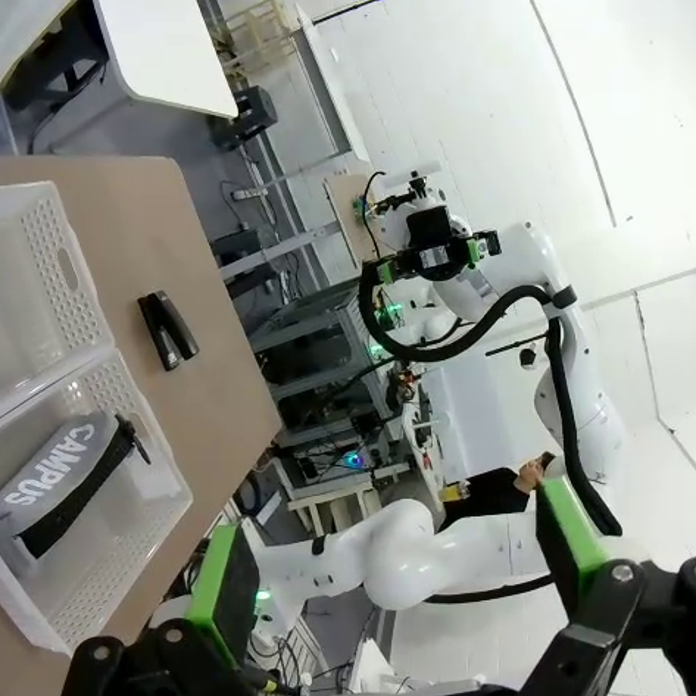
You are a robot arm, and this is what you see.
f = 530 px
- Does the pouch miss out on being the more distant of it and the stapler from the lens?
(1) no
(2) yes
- 2
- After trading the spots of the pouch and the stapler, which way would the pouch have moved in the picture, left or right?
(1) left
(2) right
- 2
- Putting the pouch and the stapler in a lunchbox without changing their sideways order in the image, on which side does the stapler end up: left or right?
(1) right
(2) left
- 1
